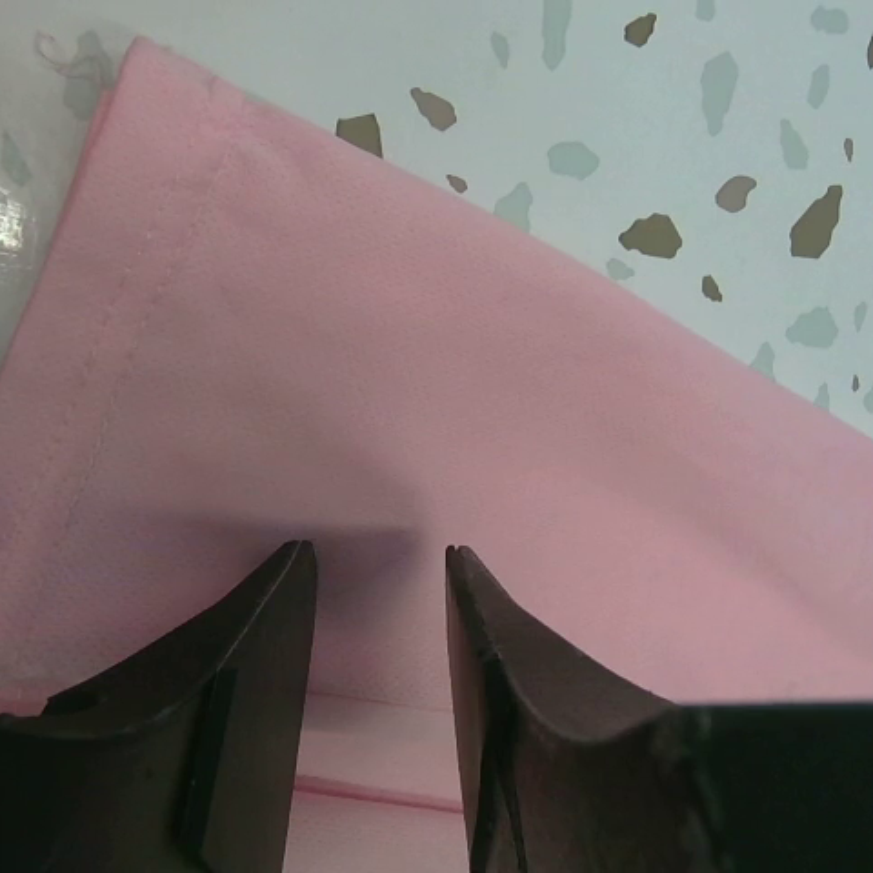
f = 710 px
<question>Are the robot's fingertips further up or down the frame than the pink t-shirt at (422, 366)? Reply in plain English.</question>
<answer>In the frame, the robot's fingertips appear further down.</answer>
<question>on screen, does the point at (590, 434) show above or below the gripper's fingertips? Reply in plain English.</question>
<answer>In the image, the point at (590, 434) is above the gripper's fingertips.</answer>
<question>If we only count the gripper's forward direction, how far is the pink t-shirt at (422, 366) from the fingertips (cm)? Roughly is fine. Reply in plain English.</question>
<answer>To be level with the pink t-shirt at (422, 366), the gripper must still advance 4 cm.</answer>
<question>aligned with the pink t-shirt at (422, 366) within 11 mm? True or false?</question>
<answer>false</answer>
